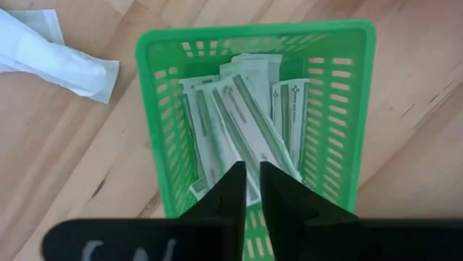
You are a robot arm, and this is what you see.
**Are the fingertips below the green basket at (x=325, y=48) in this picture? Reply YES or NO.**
YES

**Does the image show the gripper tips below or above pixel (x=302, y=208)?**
above

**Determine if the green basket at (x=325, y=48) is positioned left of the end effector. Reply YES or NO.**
NO

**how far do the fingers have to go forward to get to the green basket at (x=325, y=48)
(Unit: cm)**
~4.7 centimeters

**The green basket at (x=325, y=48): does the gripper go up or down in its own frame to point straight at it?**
up

